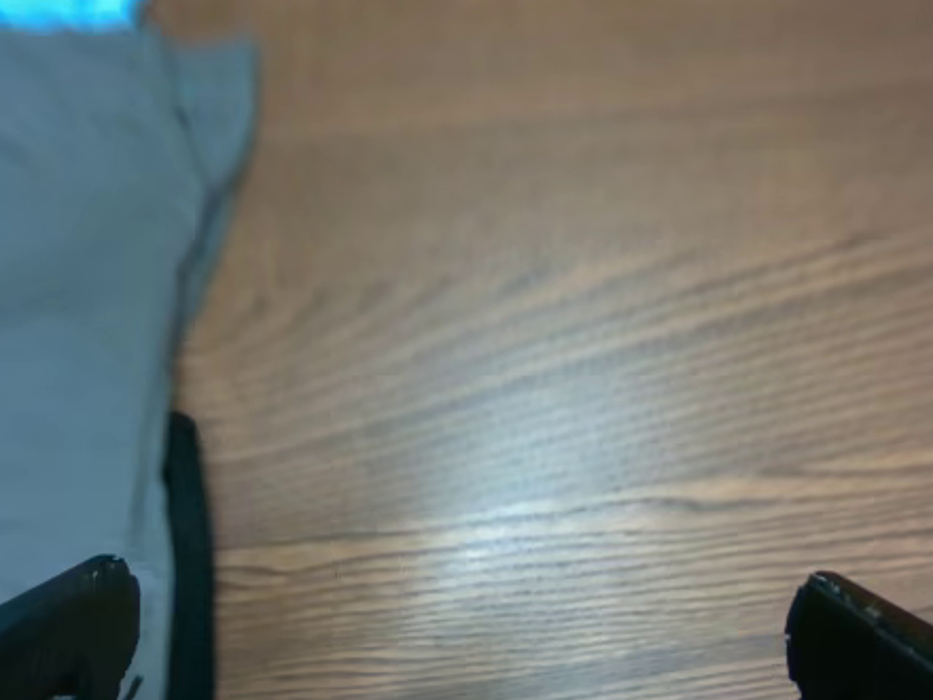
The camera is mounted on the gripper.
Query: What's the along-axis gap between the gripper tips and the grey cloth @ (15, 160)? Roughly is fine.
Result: About 0.25 m, forward only.
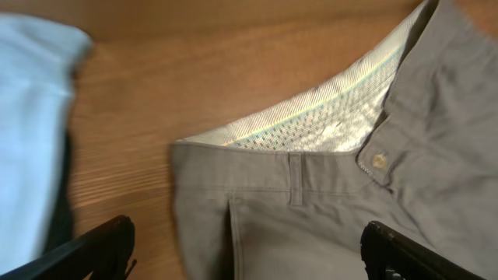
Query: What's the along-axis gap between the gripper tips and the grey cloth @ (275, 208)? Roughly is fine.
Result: About 0.12 m, forward only.
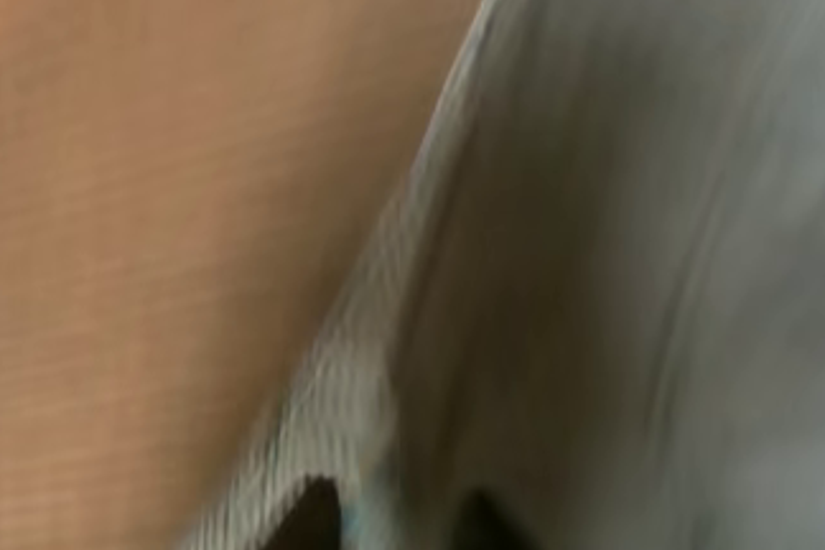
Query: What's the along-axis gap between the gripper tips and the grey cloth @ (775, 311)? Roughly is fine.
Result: About 0.03 m, forward only.
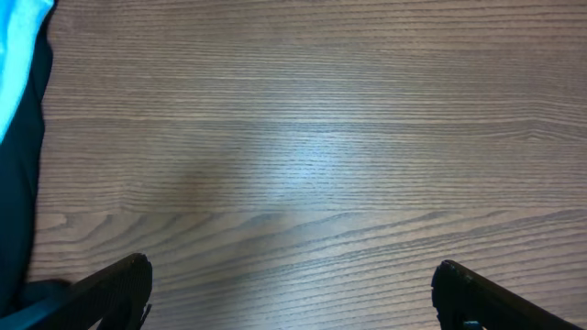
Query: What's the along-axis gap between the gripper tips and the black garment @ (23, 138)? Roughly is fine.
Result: About 0.17 m, forward only.
